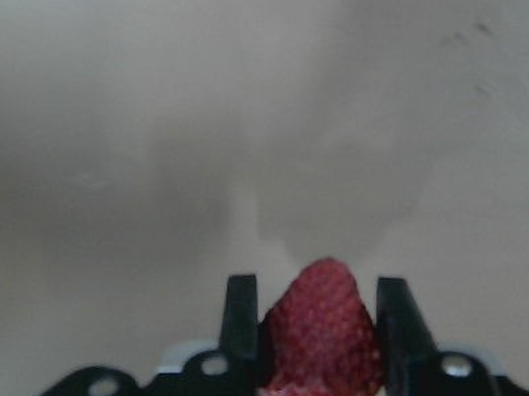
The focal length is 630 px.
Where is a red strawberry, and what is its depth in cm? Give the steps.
Pixel: (326, 379)
Opposite edges: (272, 345), (378, 349)
Size in the image = √((378 - 272)² + (349 - 345)²) = 106 px
True size ≈ 2.3 cm
Distance = focal length · true size / size in the image = 630 · 2.3 / 106 = 13.7 cm
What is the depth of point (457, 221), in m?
0.20
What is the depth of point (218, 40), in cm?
17.1
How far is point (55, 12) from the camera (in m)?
0.16
